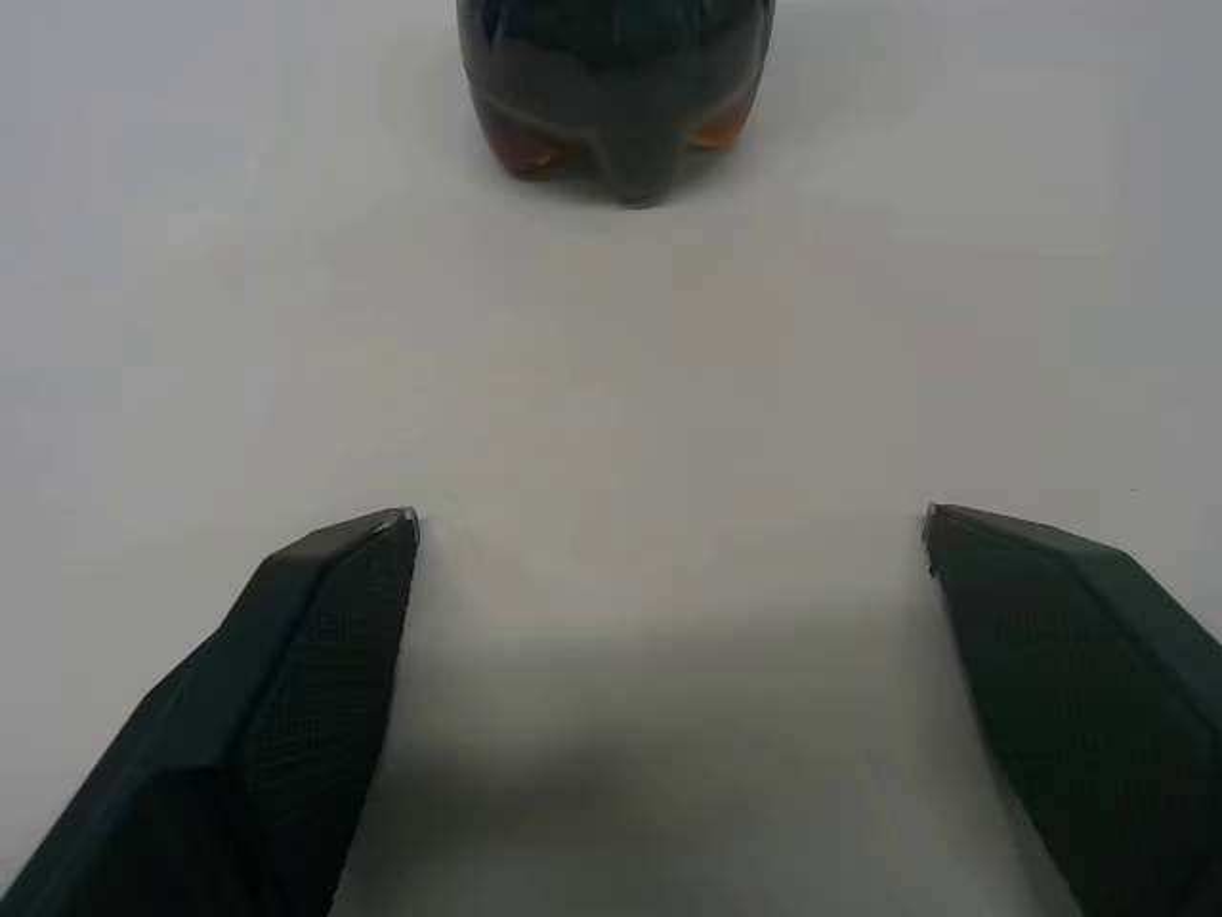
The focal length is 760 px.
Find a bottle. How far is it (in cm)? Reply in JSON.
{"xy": [613, 85], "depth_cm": 10.5}
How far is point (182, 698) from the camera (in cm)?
6.0
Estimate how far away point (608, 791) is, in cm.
8.5
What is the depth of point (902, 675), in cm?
9.4
